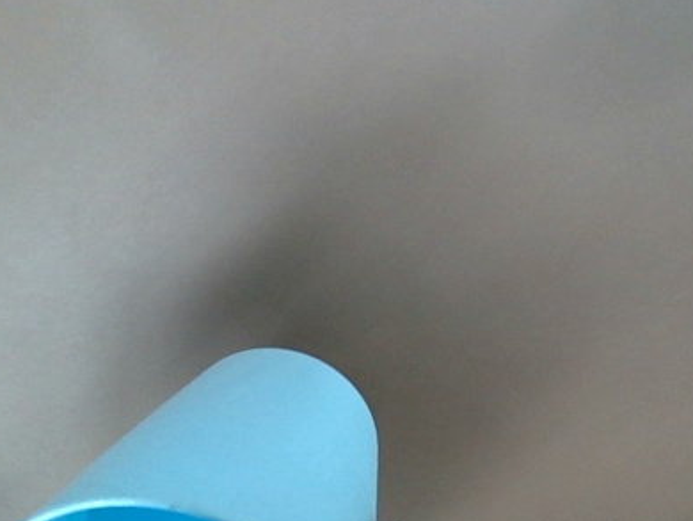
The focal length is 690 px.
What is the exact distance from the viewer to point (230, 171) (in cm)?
43.6

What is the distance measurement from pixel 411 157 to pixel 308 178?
0.07 m

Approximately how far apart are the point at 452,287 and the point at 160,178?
196 millimetres

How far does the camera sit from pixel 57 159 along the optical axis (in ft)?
1.46

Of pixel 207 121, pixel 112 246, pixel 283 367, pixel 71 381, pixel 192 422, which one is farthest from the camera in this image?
pixel 71 381

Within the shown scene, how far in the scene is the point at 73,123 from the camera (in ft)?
1.43

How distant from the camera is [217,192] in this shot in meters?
0.44

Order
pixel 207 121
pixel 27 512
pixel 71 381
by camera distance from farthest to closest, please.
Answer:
pixel 27 512, pixel 71 381, pixel 207 121

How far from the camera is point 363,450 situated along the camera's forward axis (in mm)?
166

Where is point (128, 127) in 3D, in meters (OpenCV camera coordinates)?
(-0.130, -0.080, 0.433)

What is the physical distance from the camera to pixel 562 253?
0.43 m

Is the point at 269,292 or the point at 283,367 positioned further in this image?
the point at 269,292

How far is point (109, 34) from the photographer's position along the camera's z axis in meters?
0.41

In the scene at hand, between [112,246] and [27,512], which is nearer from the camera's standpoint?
[112,246]

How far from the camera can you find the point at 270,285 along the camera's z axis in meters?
0.46

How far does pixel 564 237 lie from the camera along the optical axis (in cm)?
42.6

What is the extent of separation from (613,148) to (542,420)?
0.647 feet

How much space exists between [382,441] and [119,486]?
1.284ft

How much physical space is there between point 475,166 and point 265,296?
16.1cm

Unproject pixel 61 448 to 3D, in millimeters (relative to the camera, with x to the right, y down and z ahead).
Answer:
(-211, 141, 523)

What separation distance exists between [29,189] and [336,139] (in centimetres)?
19.7

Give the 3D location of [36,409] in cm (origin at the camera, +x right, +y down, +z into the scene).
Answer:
(-22.4, 10.9, 51.3)

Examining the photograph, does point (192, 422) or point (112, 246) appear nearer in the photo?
point (192, 422)
